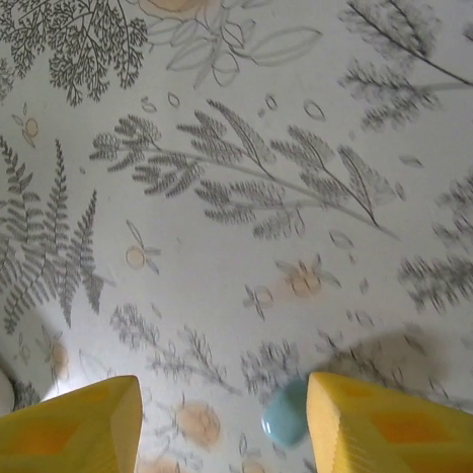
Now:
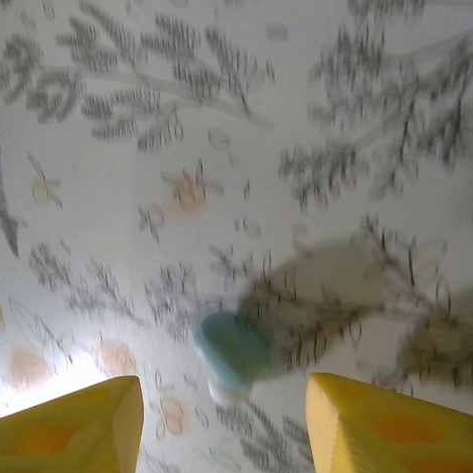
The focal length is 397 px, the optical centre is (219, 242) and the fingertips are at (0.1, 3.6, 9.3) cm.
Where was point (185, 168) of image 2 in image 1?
[302, 259]
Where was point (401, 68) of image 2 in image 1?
out of view
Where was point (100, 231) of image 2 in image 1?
[199, 301]
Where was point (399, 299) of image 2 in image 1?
out of view
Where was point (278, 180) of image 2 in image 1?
[396, 283]
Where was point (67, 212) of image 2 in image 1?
[164, 279]
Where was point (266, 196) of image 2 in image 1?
[383, 295]
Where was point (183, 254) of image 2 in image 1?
[289, 334]
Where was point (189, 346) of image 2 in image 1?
[282, 417]
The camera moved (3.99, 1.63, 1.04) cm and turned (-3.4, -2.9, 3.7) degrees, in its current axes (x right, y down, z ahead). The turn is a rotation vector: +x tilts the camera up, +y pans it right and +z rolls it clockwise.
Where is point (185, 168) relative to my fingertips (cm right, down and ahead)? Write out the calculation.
Same point in image 1: (302, 259)
Lens distortion: small
Without the rotation = (302, 259) rotated by (3.4, 2.9, -3.7) degrees = (323, 229)
Shift in x = 323 - 185 = 138 px
Pixels from centre = 323 - 219 = 104 px
Depth = (focal length × move right - pixels from centre × move ahead) / shift = (397 × 3.99 - 104 × 1.04) / 138 = (1584.03 - 108.16) / 138 = 1475.87 / 138 = 10.7 cm
Right of the camera = (x - centre x) × depth / focal length = (185 - 219) × 10.7 / 397 = -0.9 cm
Down from the camera = (y - centre y) × depth / focal length = (168 - 242) × 10.7 / 397 = -2.0 cm
From the fingertips = (right, down, depth) - fingertips = (-0.9, -2.0, 10.7) - (0.1, 3.6, 9.3) = (-1.0, -5.6, 1.4) cm
Would closing now pinch that exact spot? no
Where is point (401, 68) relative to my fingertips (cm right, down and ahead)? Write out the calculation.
Same point in image 1: out of view, so can't triangulate
Depth ≈ 7.7 cm
Right of the camera = (x - centre x) × depth / focal length = (401 - 219) × 7.7 / 397 = 3.5 cm
Down from the camera = (y - centre y) × depth / focal length = (68 - 242) × 7.7 / 397 = -3.4 cm
From the fingertips = (right, down, depth) - fingertips = (3.5, -3.4, 7.7) - (0.1, 3.6, 9.3) = (3.4, -7.0, -1.6) cm
Would closing now pinch that exact spot? no
